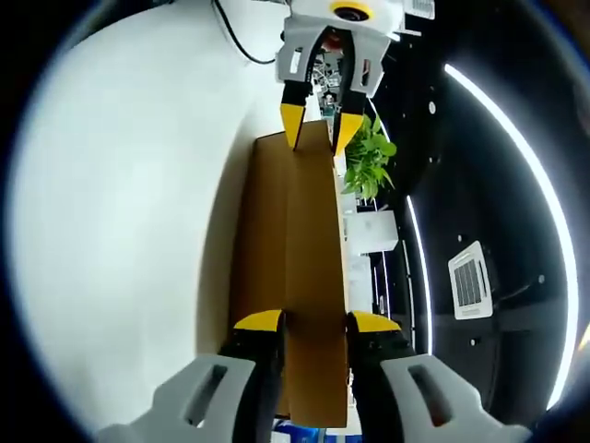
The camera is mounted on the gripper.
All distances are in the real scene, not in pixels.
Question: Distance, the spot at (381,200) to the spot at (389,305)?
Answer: About 9.9 feet, straight-line.

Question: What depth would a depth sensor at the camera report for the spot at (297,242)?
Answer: Depth: 0.5 feet.

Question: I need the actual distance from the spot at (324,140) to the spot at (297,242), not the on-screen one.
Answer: ~0.4 feet

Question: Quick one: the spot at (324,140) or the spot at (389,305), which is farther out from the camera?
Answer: The spot at (389,305) is the more distant one.

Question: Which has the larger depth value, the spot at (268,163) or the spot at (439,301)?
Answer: I'd go with the spot at (439,301).

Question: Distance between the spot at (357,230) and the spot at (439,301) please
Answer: Approximately 10.0 feet.

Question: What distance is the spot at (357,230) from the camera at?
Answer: I'd say 17.6 feet.

